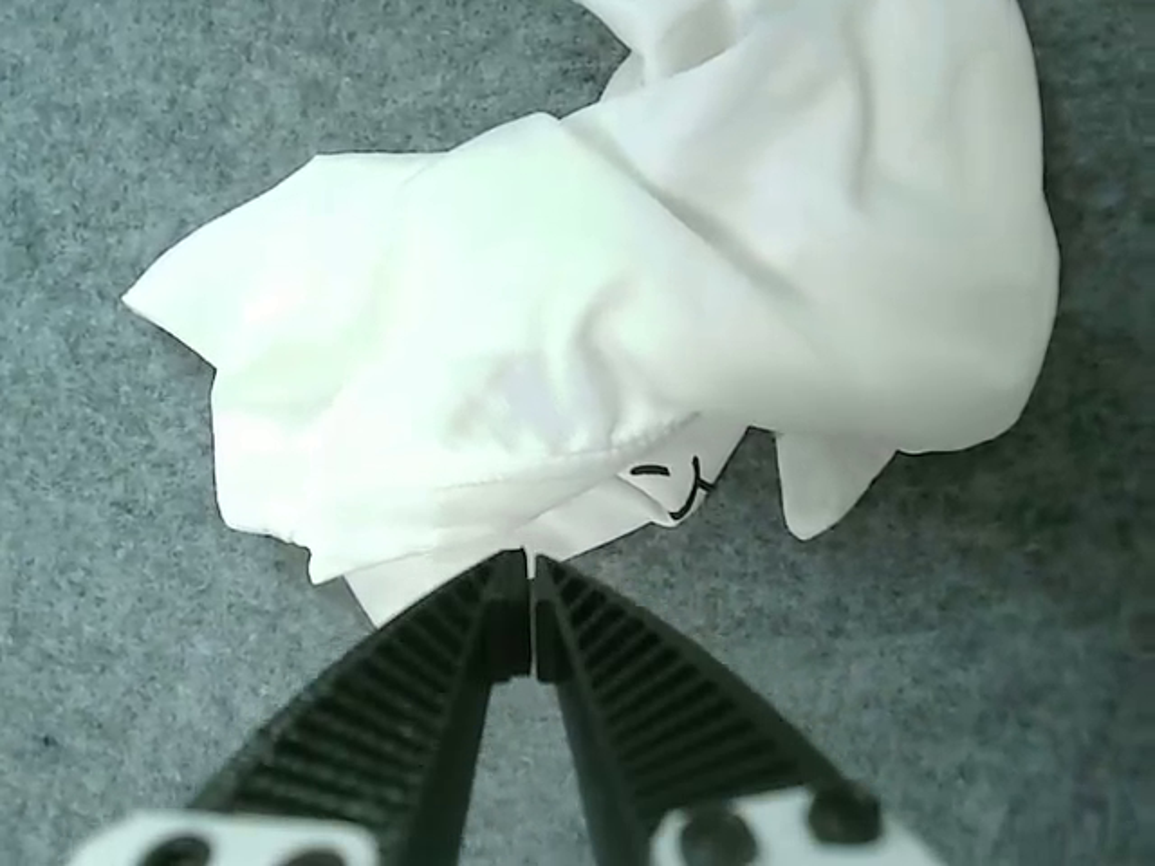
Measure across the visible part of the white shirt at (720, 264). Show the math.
Actual span ≈ 21.8 cm
Endpoints: (211, 365), (1043, 201)
Span in pixels = √((1043 − 211)² + (365 − 201)²) = 848 px
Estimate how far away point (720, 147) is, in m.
0.179
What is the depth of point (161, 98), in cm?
26.2
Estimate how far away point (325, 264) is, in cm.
22.4
